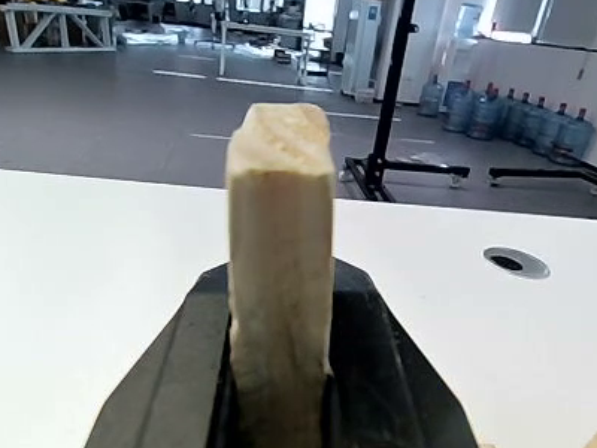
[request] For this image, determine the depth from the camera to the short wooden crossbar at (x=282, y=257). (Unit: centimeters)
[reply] 5.7 centimeters
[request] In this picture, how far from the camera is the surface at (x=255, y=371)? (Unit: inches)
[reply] 2.4 inches
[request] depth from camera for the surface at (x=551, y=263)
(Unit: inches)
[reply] 16.9 inches
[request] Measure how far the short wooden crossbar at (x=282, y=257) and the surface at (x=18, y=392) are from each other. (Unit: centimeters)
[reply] 23.6 centimeters
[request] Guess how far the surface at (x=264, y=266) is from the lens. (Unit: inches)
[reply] 2.3 inches
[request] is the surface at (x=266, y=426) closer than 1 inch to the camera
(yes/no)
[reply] no
